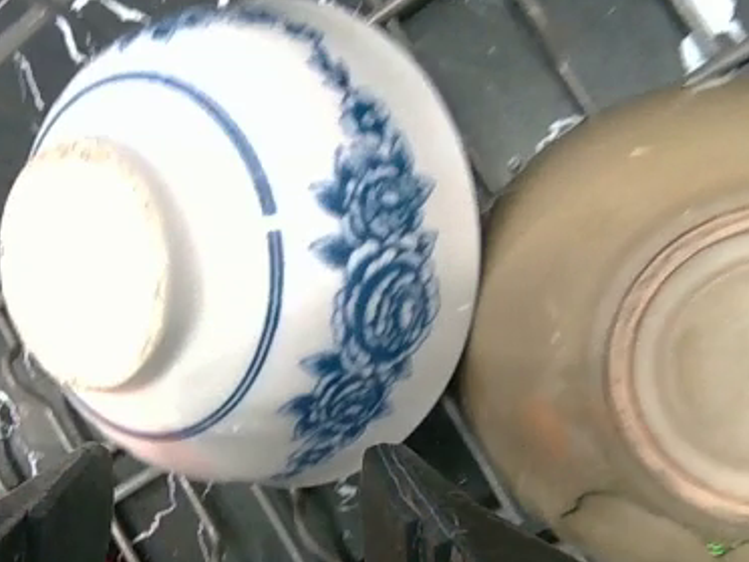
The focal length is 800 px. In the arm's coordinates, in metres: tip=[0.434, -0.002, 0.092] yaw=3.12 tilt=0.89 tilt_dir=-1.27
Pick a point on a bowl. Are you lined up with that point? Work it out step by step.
Bowl: at (240, 224)
Spot straight below the gripper: (256, 448)
Gap right in the picture ≈ 0.002 m
Gap up in the picture ≈ 0.043 m
Picture right, in the arm's axes = (cos(yaw), sin(yaw)) = (cos(3.12), sin(3.12)) = (-1.000, 0.022)
Picture up, in the arm's axes = (-sin(yaw), cos(yaw)) = (-0.022, -1.000)
Move = gap right × picture right + gap up × picture up = 0.002 × (-1.000, 0.022) + 0.043 × (-0.022, -1.000) = (-0.003, -0.043) m
New position = tip + move = (0.434, -0.002) + (-0.003, -0.043) = (0.431, -0.045) m
Distance to move = √((-0.003)² + (-0.043)²) = 0.043 m
Lined up (within 0.02 m)? 0.043 ≥ 0.02, so no
